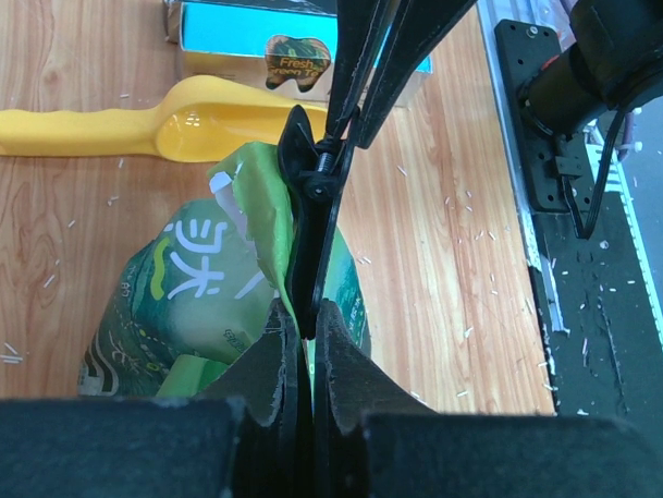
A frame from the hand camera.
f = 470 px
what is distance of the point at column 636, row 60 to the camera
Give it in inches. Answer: 13.0 in
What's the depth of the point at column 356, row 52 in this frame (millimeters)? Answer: 128 mm
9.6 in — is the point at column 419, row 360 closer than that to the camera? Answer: no
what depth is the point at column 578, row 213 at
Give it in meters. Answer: 0.419 m
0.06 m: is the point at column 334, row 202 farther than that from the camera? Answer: yes
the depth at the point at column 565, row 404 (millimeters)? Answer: 370 mm
